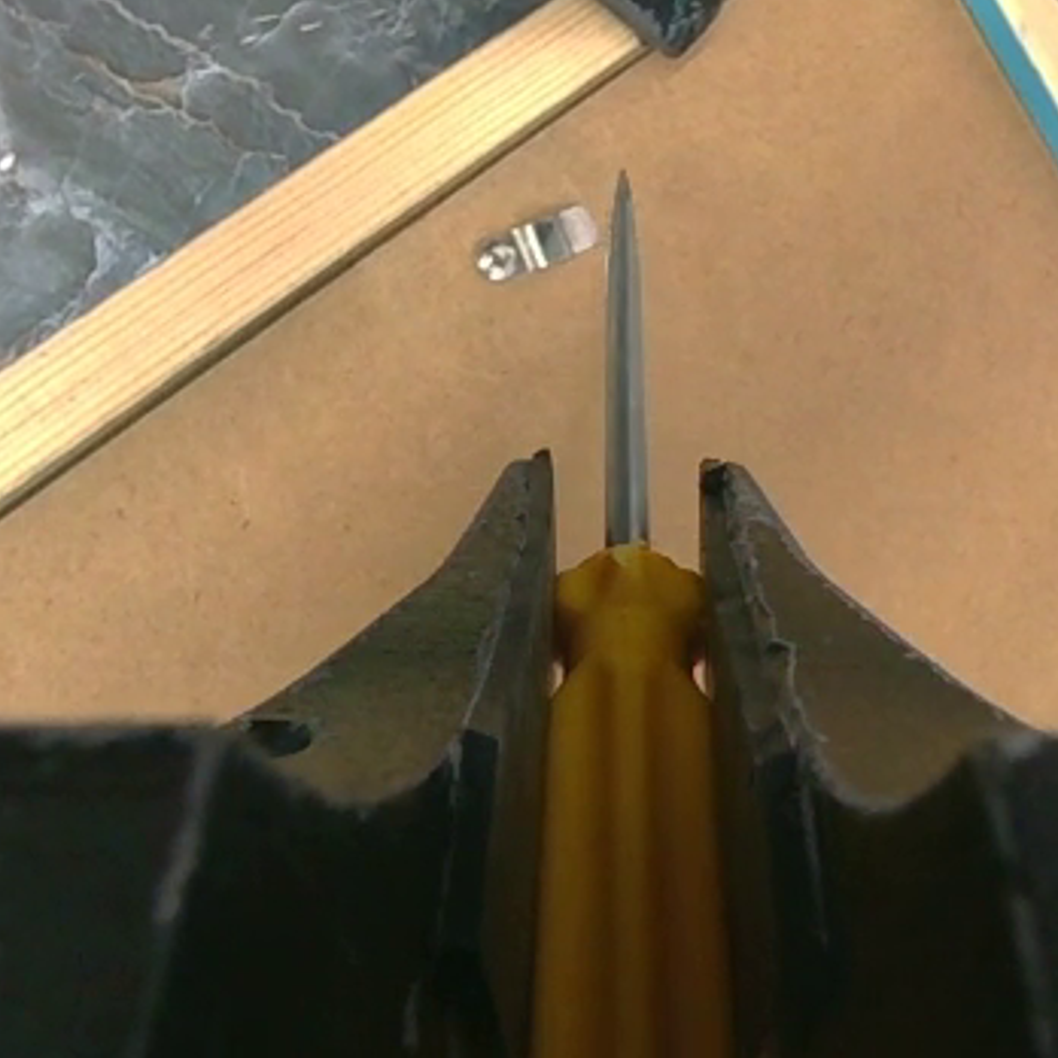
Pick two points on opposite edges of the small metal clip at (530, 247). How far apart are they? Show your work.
Physical span: about 2.1 cm
Edges: (479, 264), (594, 226)
Span in pixels = sqrt((594 - 479)^2 + (264 - 226)^2) = 121 px
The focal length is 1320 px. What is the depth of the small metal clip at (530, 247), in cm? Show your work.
Depth = focal length * physical span / span in pixels = 1320 * 2.1 / 121 = 22.9 cm
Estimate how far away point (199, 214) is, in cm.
20.7
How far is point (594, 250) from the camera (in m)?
0.23
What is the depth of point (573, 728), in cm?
10.7
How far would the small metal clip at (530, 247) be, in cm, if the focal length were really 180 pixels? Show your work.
Depth = focal length * physical span / span in pixels = 180 * 2.1 / 121 = 3.1 cm
